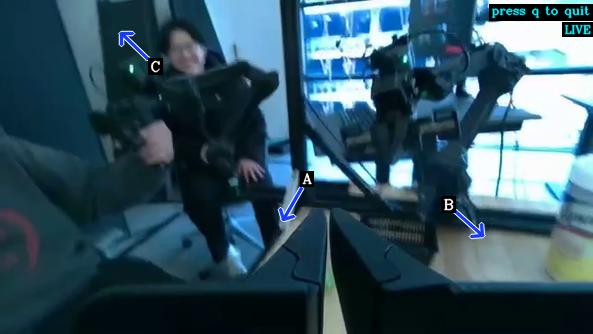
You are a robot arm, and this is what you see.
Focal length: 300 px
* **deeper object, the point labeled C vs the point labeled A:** The point labeled C
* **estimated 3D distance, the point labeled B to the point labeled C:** 270.1 cm
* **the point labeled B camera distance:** 65.6 cm
